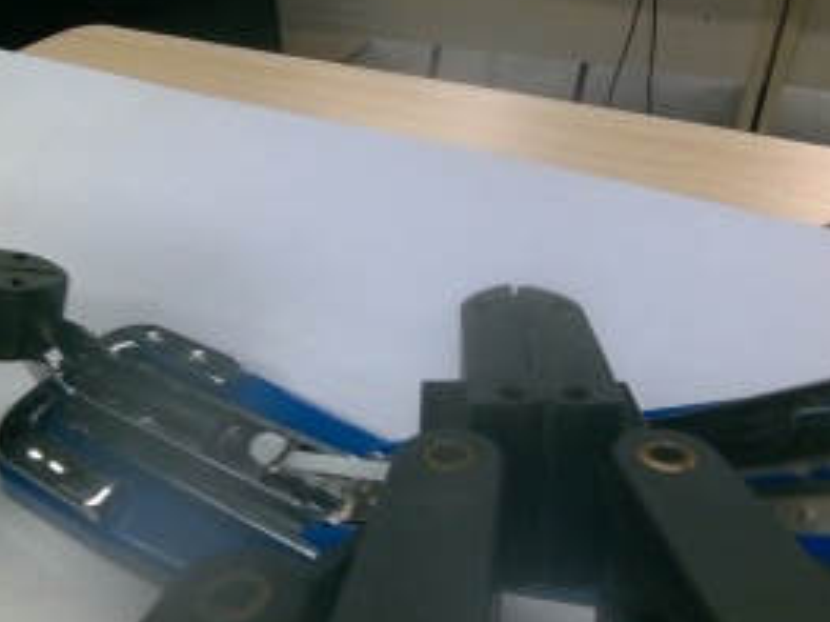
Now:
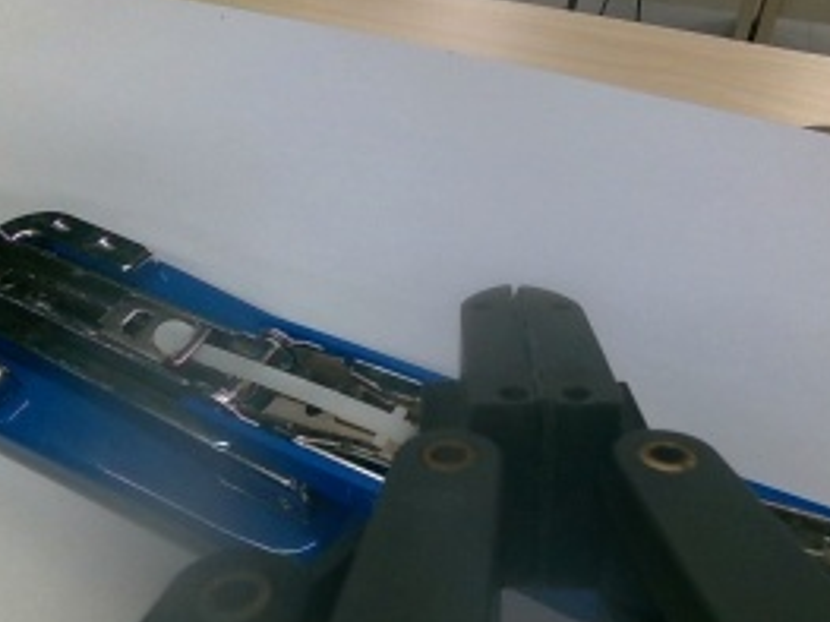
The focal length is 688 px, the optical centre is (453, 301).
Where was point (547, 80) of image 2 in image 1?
[588, 184]
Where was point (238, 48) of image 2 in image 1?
[296, 154]
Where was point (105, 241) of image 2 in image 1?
[199, 354]
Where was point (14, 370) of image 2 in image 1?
[122, 482]
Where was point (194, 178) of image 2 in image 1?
[265, 284]
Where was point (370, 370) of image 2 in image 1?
hidden
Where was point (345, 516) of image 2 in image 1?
out of view
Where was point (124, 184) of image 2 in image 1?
[201, 290]
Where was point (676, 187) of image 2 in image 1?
[719, 291]
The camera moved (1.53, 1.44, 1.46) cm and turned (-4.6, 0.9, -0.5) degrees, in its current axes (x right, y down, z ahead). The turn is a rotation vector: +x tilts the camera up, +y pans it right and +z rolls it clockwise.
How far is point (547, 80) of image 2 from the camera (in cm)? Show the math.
Match in image 1: (588, 184)
Lens distortion: small
With the camera's turn undone = (588, 184) rotated by (4.6, -0.9, 0.5) degrees = (580, 128)
Parallax in y = 128 - 80 = 48 px
Pixels from centre = 128 - 301 = -173 px
Depth = (focal length × move down - pixels from centre × move ahead) / parallax = (688 × 1.44 - (-173) × 1.46) / 48 = (990.72 - (-252.58)) / 48 = 1243.3 / 48 = 25.9 cm
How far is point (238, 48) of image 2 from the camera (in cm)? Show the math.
Match in image 1: (296, 154)
Lens distortion: small
With the camera's turn undone = (296, 154) rotated by (4.6, -0.9, 0.5) degrees = (283, 93)
Parallax in x = 283 - 238 = 45 px
Pixels from centre = 283 - 453 = -170 px
Depth = (focal length × move right - pixels from centre × move ahead) / parallax = (688 × 1.53 - (-170) × 1.46) / 45 = (1052.64 - (-248.2)) / 45 = 1300.84 / 45 = 28.9 cm
